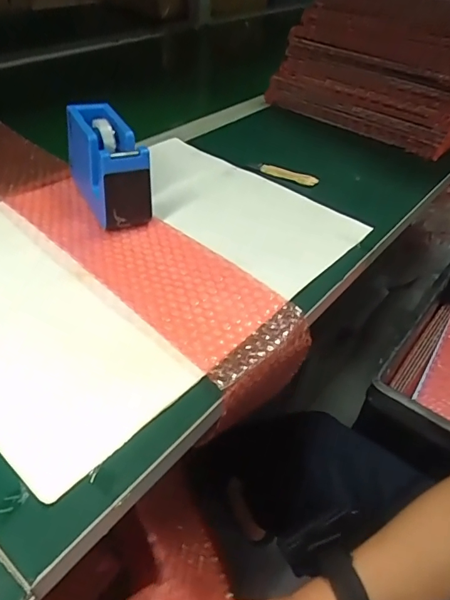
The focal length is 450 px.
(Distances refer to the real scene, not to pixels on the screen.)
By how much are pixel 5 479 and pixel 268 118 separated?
627 millimetres

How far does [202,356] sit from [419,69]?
1.571 feet

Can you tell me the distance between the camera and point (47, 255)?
40.5 centimetres

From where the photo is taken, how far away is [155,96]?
44.82 inches

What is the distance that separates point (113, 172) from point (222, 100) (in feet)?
2.834

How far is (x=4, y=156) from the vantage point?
533 millimetres

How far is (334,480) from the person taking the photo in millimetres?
540

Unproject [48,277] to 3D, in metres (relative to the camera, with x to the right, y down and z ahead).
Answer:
(-0.158, -0.020, 0.403)

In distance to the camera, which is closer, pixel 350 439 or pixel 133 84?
pixel 350 439

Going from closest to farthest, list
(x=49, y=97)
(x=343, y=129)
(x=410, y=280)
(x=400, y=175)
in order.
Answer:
(x=400, y=175), (x=343, y=129), (x=49, y=97), (x=410, y=280)

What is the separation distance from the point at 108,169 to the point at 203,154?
0.218m

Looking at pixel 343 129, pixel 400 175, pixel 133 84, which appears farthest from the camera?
pixel 133 84

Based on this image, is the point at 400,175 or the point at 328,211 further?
the point at 400,175

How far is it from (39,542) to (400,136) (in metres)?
0.629

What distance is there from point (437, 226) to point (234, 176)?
1118mm

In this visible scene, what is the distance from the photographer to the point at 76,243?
0.409 meters

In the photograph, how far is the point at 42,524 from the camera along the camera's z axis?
0.238 meters

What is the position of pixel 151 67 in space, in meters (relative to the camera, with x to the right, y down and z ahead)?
(-0.174, -0.551, 1.067)

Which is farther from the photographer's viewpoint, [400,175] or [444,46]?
[400,175]

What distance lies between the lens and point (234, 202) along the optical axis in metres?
0.559

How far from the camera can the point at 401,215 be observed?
50.0 centimetres

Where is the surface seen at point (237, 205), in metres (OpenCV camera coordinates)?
(0.015, -0.118, 0.561)

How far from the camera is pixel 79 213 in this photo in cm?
45.9
